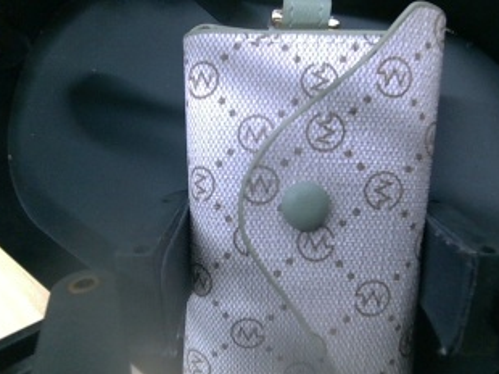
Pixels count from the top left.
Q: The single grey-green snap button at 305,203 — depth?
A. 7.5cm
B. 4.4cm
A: A
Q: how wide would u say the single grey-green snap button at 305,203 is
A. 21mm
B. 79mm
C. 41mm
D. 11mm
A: D
